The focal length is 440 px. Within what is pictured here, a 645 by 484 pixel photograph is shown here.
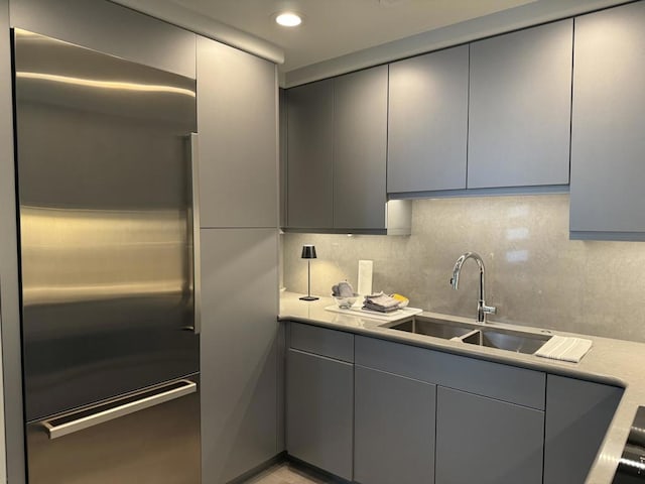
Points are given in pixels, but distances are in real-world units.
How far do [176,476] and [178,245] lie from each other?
1.07 meters

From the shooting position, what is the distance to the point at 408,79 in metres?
2.38

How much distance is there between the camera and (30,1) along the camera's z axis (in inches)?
60.5

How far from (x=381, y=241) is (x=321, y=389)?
40.9 inches

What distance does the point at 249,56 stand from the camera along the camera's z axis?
2328mm

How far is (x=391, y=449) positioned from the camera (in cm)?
215

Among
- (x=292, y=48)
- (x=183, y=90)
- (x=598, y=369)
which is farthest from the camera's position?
(x=292, y=48)

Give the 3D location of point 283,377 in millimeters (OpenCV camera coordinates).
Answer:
(-232, 810, 2621)

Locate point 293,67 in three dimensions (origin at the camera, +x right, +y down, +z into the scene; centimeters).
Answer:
(-18, -112, 282)

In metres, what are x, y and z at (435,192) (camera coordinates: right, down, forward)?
(0.60, -0.26, 2.33)

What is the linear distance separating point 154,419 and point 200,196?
103 cm

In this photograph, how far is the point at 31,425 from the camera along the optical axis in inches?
61.2

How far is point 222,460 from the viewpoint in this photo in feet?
7.40

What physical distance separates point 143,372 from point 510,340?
1771 mm

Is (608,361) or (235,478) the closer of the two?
(608,361)

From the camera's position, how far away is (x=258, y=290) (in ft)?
7.98

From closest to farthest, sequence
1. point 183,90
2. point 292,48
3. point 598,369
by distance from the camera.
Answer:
point 598,369, point 183,90, point 292,48

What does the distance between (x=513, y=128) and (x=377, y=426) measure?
1.58 m

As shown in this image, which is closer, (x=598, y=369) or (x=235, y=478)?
(x=598, y=369)

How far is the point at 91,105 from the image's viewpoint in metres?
1.68

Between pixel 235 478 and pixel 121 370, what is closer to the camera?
pixel 121 370

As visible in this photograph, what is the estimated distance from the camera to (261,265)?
244 cm

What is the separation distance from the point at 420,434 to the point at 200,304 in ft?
3.93
